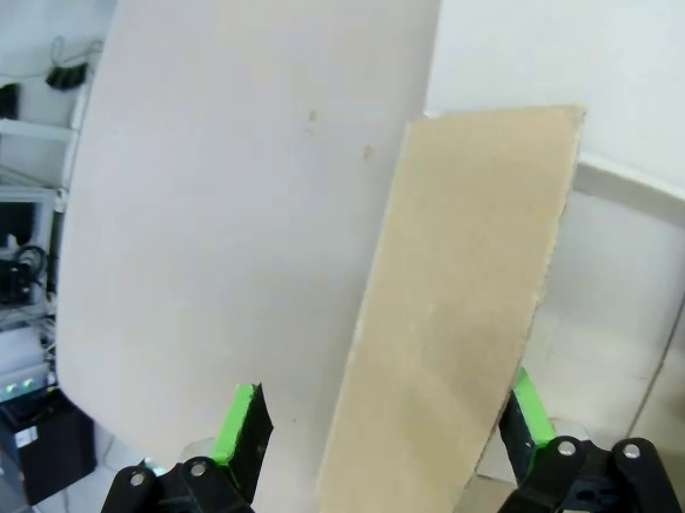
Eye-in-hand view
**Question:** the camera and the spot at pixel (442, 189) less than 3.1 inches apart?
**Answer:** No.

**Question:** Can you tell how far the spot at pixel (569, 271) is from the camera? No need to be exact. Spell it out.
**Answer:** Eleven inches.

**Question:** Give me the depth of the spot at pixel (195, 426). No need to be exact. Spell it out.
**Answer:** Sixteen inches.

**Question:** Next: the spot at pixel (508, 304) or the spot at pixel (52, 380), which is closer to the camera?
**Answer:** The spot at pixel (508, 304).

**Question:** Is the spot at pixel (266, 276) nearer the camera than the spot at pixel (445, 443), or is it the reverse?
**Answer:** The spot at pixel (445, 443).

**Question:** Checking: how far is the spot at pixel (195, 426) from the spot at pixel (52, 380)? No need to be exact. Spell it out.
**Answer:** Seventy-five inches.

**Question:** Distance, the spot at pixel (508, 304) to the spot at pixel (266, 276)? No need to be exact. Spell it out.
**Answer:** Eleven inches.

